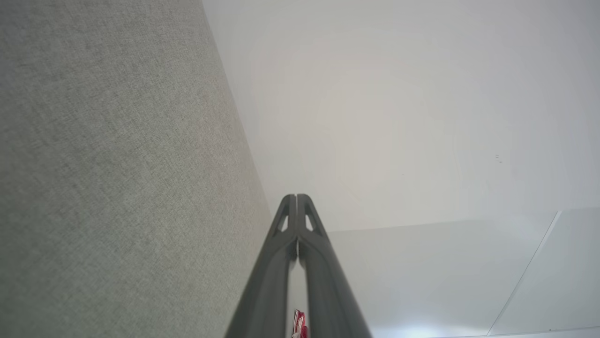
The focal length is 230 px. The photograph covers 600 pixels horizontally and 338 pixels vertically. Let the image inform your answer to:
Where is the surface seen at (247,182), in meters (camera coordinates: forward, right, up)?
(0.401, -0.092, -0.005)

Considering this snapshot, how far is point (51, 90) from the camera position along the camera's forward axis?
0.12 meters

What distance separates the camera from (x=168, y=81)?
0.730 feet

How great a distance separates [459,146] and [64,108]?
656mm

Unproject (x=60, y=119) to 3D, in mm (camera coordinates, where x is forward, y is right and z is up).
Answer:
(123, -136, 34)

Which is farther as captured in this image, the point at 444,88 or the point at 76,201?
the point at 444,88

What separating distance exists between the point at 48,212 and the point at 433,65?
0.57m

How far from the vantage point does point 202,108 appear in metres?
0.29

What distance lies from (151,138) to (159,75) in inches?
2.63

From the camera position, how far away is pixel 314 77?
0.48 m

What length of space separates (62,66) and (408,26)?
0.50 m

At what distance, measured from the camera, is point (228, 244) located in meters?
0.29

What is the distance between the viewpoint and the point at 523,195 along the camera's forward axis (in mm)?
579

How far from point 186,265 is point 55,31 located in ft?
0.62

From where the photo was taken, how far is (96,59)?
148 mm

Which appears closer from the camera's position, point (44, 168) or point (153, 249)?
point (44, 168)

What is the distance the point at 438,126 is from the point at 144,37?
21.75 inches

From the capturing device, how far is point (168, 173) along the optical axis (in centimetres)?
20.2

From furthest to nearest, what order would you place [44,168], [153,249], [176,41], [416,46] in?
[416,46] → [176,41] → [153,249] → [44,168]

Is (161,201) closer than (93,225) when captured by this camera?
No

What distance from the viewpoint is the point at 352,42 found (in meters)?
0.44

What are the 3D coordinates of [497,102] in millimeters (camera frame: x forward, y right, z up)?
(470, 419, 165)

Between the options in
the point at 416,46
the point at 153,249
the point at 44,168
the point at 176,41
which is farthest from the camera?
the point at 416,46
